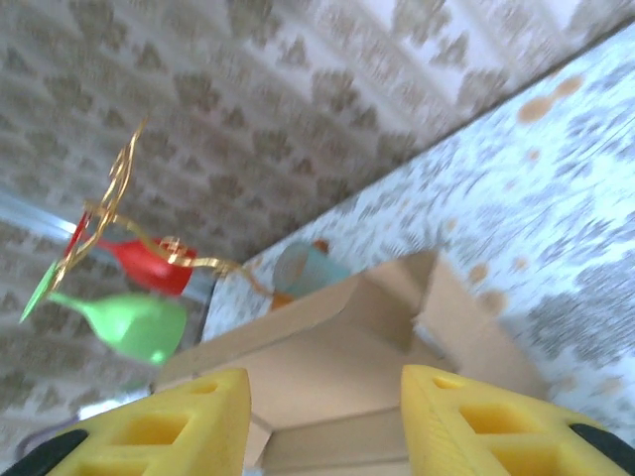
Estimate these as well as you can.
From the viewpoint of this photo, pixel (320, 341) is 308 mm away.
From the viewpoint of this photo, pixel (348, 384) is 353 mm away.
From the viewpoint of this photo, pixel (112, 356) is 809 mm away.
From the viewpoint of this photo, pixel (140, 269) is 565 mm away.
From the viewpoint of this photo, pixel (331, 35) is 465 mm away.
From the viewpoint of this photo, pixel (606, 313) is 308 mm away.
